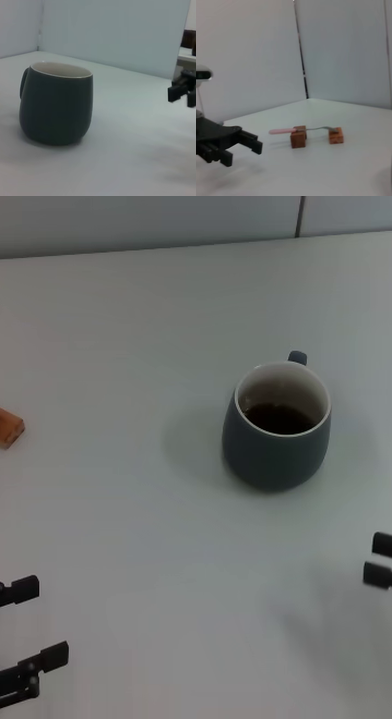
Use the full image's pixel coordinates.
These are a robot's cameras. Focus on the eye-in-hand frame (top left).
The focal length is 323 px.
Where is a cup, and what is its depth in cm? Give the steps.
Position in the image: (56, 105)
Edge pixels: (20, 102), (92, 105)
Size in pixels = √((92 - 20)² + (105 - 102)²) = 72 px
True size ≈ 9.2 cm
Distance from the camera = focal length × true size / size in pixels = 323 × 9.2 / 72 = 41.3 cm
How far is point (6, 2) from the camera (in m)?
0.772
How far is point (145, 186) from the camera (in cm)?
33.5
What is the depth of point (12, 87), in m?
0.593
